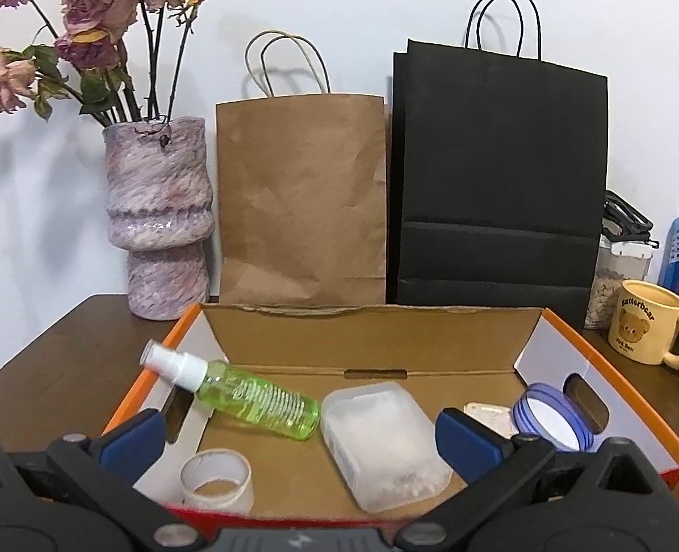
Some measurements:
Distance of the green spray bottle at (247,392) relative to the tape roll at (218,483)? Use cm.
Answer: 6.3 cm
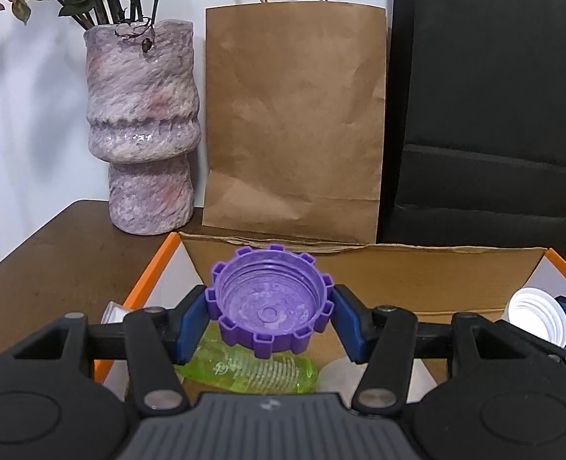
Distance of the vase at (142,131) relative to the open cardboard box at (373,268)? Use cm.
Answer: 26.0 cm
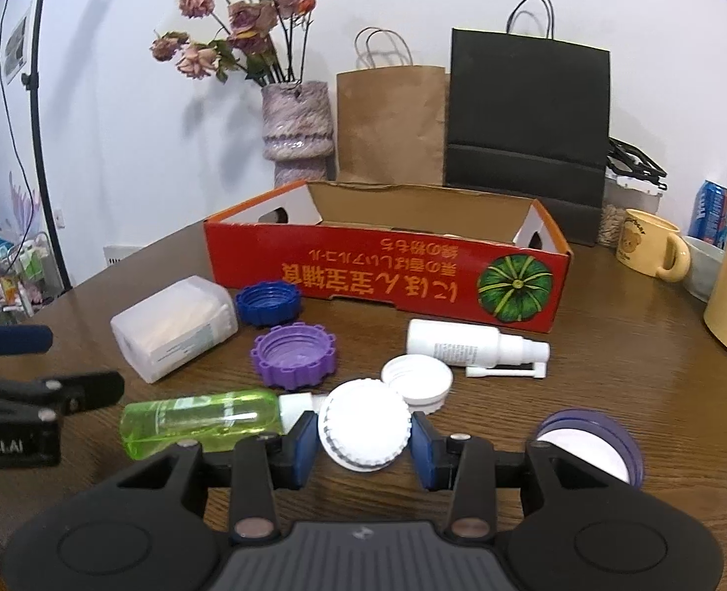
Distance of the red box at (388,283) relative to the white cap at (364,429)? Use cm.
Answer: 18.3 cm
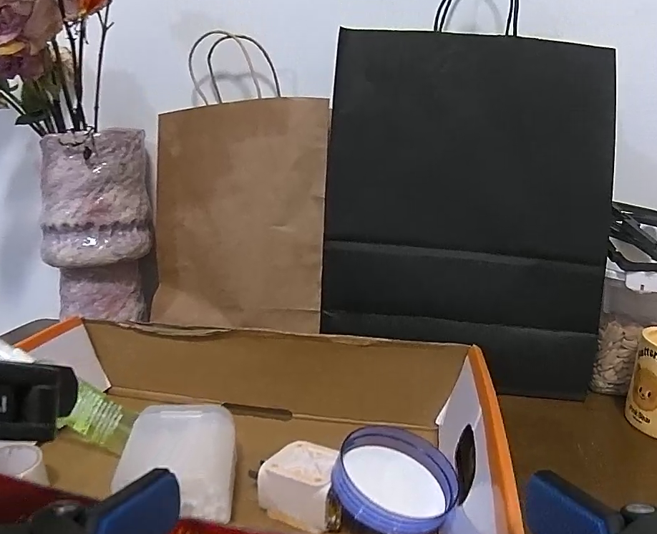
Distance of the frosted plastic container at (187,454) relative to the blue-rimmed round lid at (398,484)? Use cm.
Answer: 11.7 cm
